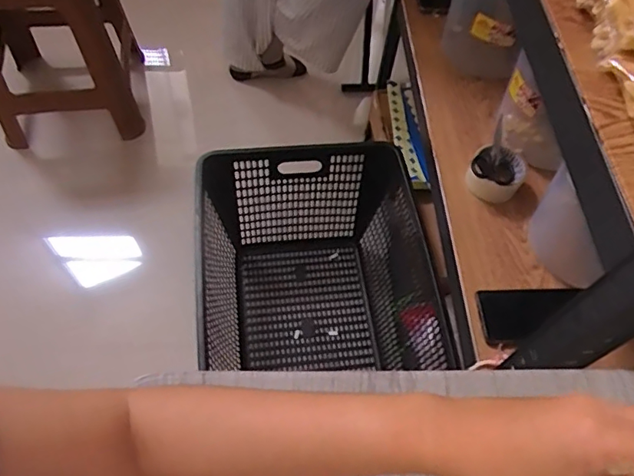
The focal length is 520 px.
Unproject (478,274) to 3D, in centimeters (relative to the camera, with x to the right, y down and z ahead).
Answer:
(24.4, 5.5, 79.3)

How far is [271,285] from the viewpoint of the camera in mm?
1345

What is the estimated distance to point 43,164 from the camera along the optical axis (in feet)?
5.19

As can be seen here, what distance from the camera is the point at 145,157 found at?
167.1cm

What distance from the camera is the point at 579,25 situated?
0.52 metres

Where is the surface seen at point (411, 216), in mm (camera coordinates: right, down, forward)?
(212, -49, 1172)

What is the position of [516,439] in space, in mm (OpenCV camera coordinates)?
(100, 101, 263)

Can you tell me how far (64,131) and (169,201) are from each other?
422 mm

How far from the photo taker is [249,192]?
1.24 metres

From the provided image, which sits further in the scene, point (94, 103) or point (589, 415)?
point (94, 103)

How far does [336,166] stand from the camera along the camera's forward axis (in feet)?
4.00

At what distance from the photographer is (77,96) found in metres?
1.42

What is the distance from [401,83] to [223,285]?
732 millimetres

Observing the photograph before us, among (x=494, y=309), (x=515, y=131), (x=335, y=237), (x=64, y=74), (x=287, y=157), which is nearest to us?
(x=494, y=309)

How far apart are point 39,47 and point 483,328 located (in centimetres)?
153.6

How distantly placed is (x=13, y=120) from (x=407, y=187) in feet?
3.55

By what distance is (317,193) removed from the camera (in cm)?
128.4

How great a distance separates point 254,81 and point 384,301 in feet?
2.93

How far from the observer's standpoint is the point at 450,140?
3.172 feet

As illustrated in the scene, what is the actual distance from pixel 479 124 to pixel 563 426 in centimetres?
82.6

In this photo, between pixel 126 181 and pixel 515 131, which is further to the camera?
pixel 126 181

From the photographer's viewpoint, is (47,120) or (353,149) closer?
(353,149)

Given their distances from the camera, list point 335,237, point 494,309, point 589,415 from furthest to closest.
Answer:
point 335,237 > point 494,309 > point 589,415
